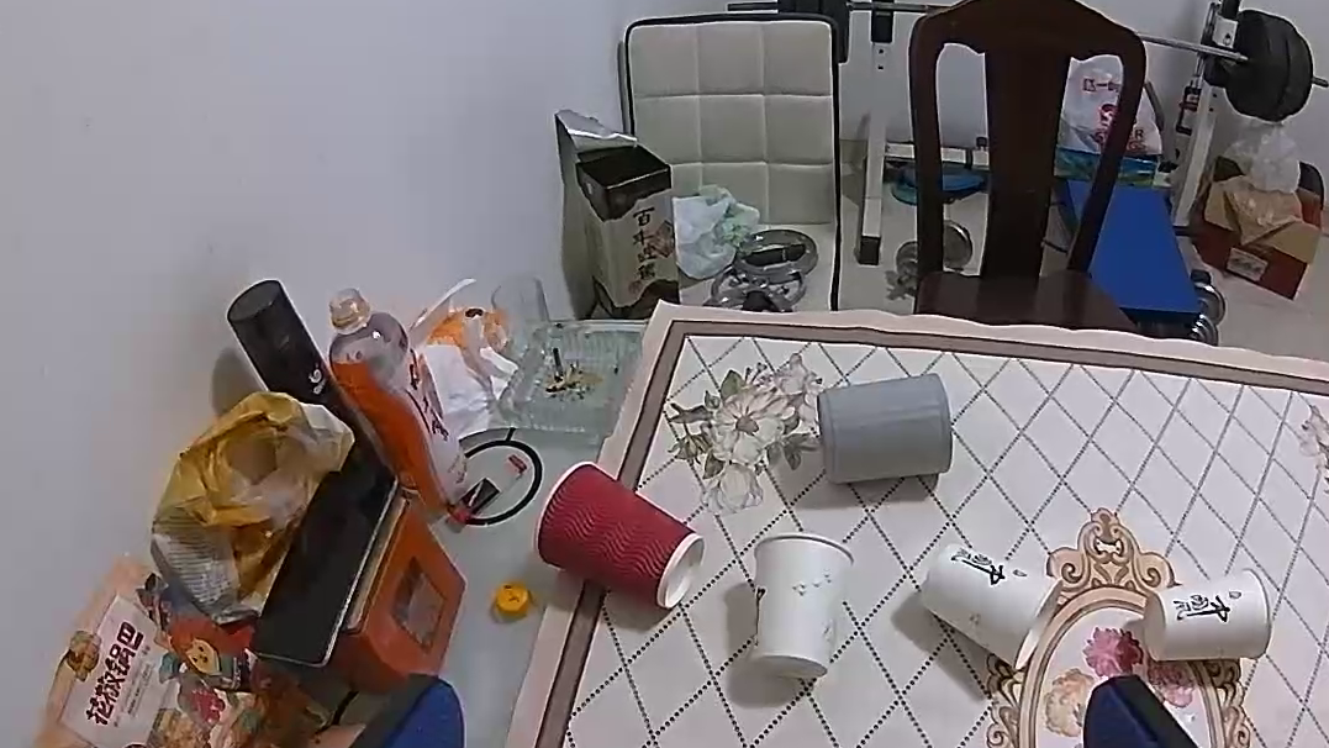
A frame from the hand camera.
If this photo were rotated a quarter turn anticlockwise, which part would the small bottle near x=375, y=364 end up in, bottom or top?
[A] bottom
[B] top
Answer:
[A]
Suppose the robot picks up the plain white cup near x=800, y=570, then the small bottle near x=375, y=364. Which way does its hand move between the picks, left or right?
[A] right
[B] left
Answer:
[B]
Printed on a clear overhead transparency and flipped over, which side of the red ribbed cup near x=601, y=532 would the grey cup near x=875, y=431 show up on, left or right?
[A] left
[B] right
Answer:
[A]
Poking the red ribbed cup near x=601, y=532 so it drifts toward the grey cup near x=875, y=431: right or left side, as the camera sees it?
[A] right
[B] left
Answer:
[B]
